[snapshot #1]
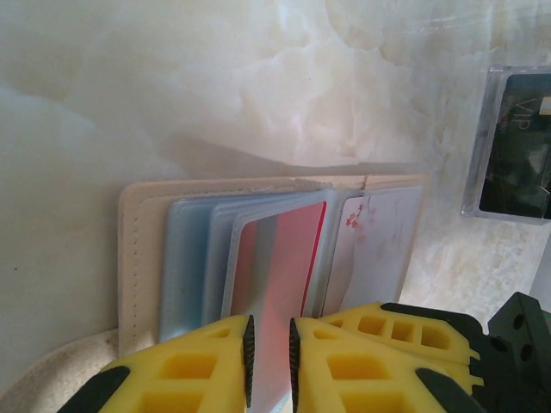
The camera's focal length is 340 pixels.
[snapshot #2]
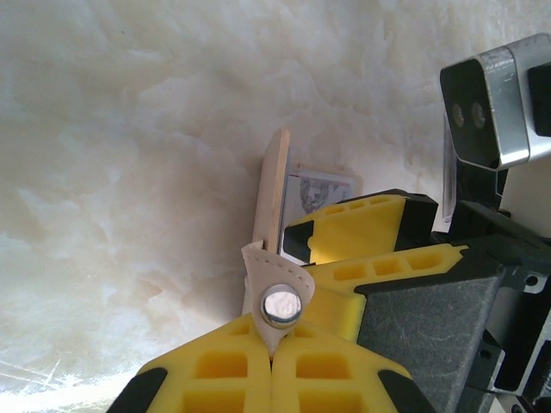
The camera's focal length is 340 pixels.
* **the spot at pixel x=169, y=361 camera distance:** 2.6 in.
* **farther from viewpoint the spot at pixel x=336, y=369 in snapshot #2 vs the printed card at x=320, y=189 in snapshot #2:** The printed card at x=320, y=189 in snapshot #2.
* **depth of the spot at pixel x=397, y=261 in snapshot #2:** 4.3 in.
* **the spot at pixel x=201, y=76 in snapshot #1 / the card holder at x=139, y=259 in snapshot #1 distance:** 2.0 in.
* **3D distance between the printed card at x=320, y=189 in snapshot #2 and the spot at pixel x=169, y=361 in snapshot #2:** 6.6 in.
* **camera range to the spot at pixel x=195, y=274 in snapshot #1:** 3.8 in.
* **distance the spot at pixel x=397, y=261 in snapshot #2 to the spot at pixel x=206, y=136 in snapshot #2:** 4.4 in.
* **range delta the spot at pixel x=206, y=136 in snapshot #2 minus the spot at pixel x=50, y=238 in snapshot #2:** 1.5 in.
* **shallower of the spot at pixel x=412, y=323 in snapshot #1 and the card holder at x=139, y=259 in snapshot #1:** The card holder at x=139, y=259 in snapshot #1.
